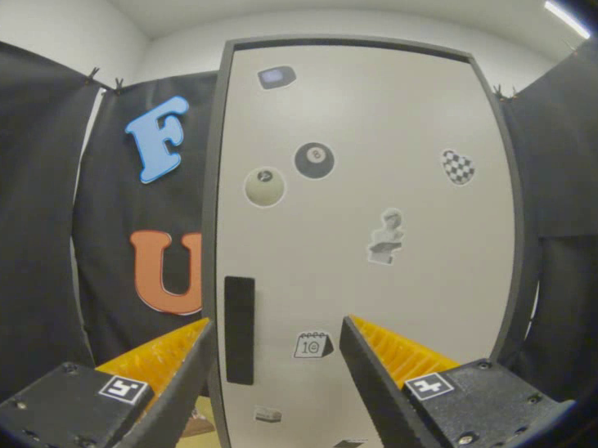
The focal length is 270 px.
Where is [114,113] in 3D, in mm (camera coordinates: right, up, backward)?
(-800, 574, -886)

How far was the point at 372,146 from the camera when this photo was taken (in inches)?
10.47

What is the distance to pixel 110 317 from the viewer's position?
0.756 meters

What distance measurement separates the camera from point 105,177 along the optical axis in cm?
83.0

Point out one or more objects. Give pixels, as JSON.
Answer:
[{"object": "shoe cabinet door", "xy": [361, 247]}]

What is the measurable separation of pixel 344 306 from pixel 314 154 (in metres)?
0.179

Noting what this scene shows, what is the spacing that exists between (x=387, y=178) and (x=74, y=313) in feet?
3.744

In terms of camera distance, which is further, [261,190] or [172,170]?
[172,170]

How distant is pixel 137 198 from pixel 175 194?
157 mm

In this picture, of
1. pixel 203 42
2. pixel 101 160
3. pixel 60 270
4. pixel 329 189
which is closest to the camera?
pixel 329 189

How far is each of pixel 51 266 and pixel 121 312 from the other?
340 millimetres

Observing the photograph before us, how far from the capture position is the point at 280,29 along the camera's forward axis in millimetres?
1351

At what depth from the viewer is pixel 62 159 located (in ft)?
2.344

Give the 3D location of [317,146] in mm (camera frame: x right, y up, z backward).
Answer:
(21, 92, -270)

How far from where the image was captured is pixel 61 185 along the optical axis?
720 millimetres

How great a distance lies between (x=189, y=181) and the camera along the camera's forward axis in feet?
2.715

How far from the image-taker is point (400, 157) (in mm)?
263

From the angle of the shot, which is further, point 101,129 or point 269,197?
point 101,129
